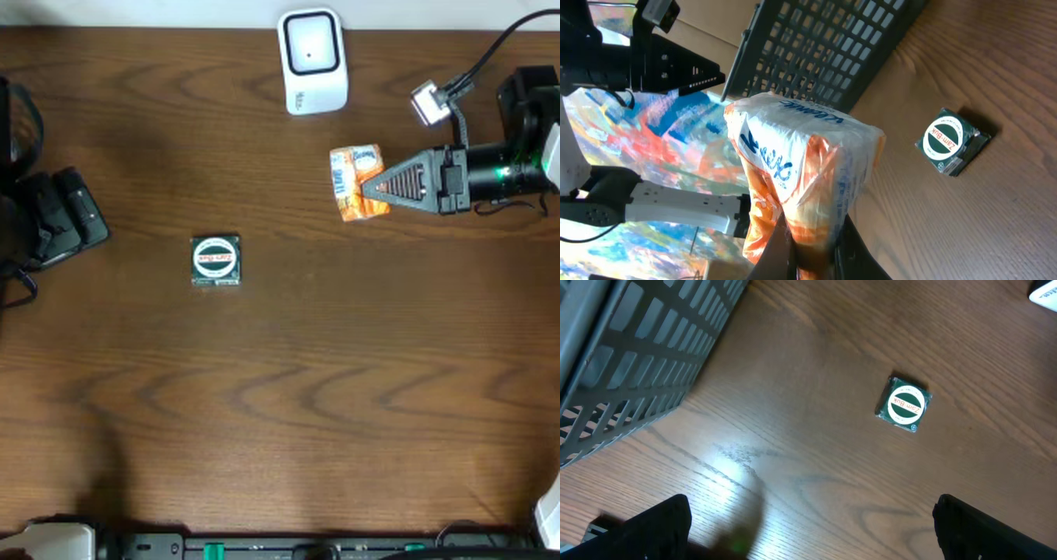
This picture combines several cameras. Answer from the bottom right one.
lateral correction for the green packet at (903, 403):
Right 13.4 cm.
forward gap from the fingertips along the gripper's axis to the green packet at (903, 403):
26.5 cm.
